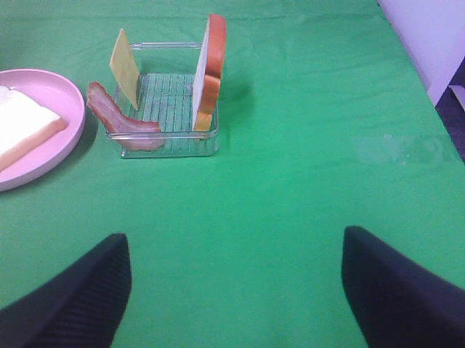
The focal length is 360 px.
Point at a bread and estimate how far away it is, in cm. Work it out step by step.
Position in the image: (207, 80)
Endpoints: (199, 130), (218, 15)
Apparent size = sqrt((218 - 199)**2 + (130 - 15)**2) = 117 px
Actual size ~ 13.9 cm
Distance from the camera = focal length * actual size / apparent size = 360 * 13.9 / 117 = 42.8 cm
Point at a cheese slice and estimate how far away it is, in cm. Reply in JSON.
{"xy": [27, 123], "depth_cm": 46.4}
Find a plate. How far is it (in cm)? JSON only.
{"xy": [47, 87], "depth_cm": 52.4}
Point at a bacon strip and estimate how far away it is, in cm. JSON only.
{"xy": [100, 103], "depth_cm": 41.9}
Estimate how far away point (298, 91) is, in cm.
55.0
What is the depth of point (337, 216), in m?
0.412
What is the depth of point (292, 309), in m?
0.346
